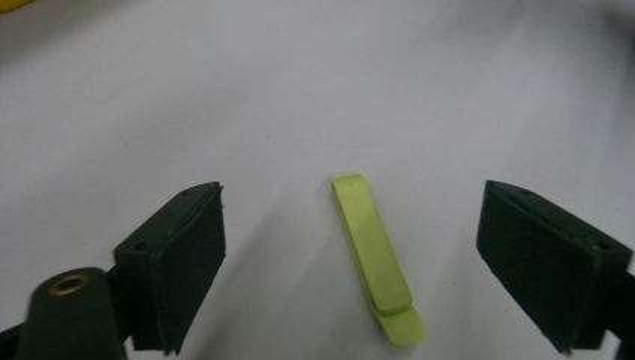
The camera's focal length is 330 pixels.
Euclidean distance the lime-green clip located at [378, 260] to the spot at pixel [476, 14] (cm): 18.8
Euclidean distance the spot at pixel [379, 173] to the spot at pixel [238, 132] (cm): 6.7
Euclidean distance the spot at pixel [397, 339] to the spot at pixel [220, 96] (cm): 12.9
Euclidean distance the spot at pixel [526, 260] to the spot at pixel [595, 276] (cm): 1.7
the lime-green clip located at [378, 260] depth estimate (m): 0.115
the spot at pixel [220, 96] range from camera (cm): 15.8
